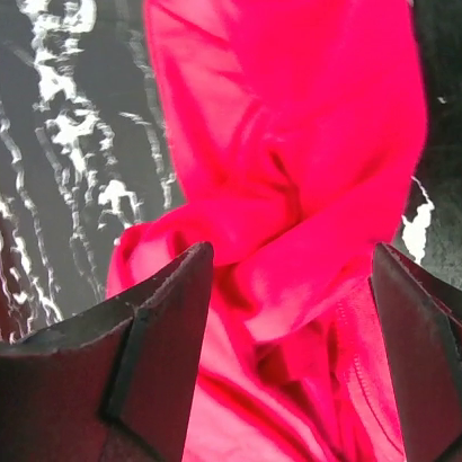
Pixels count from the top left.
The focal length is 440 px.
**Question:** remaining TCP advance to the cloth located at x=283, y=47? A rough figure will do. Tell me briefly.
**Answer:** It's 3 in.

